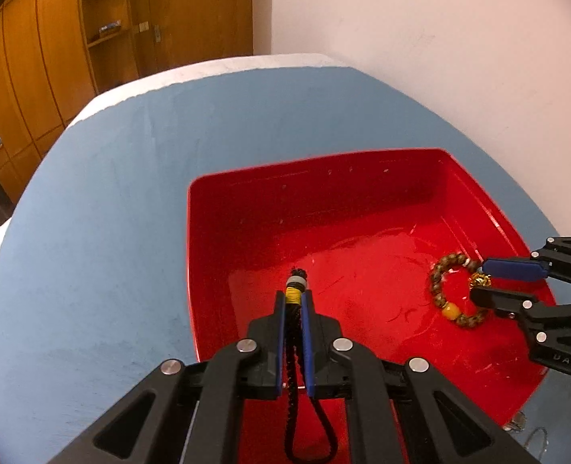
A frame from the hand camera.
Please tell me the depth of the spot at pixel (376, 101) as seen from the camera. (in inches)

Close to 18.5 inches.

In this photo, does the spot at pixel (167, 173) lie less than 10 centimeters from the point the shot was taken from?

no

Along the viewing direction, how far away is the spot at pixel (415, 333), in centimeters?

It's about 16.5 centimeters away.

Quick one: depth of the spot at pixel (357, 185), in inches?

I'd estimate 8.9 inches.

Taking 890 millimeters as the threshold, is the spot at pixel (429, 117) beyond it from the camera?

no

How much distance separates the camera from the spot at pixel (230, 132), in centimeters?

Somewhere near 34.5 centimeters.

